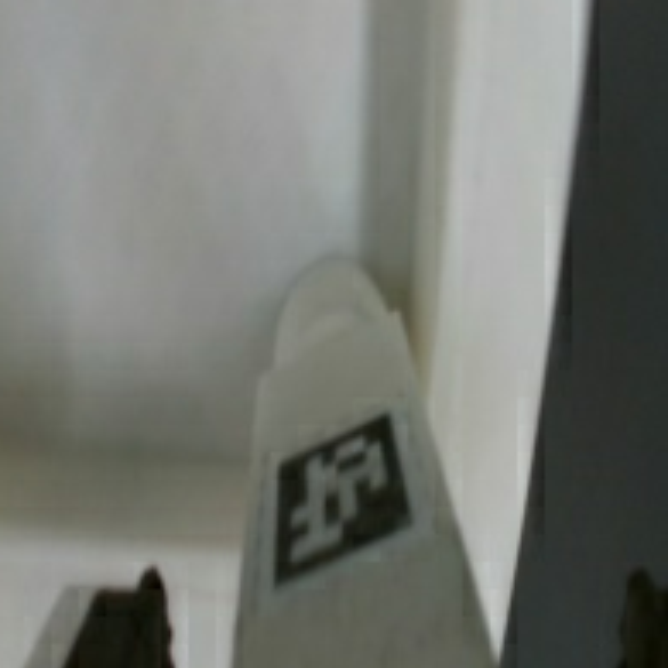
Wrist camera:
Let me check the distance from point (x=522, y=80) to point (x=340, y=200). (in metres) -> 0.049
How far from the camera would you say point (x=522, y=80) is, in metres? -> 0.112
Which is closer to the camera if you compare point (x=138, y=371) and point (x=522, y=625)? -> point (x=138, y=371)
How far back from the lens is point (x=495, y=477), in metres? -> 0.129
